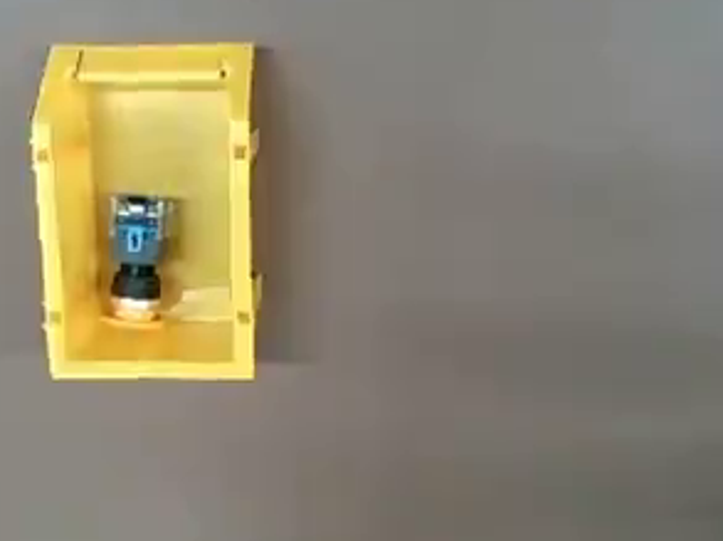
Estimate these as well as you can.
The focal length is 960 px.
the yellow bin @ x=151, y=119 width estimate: 10.9 centimetres
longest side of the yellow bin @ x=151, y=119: 18.1 centimetres
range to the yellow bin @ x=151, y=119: 55.8 centimetres
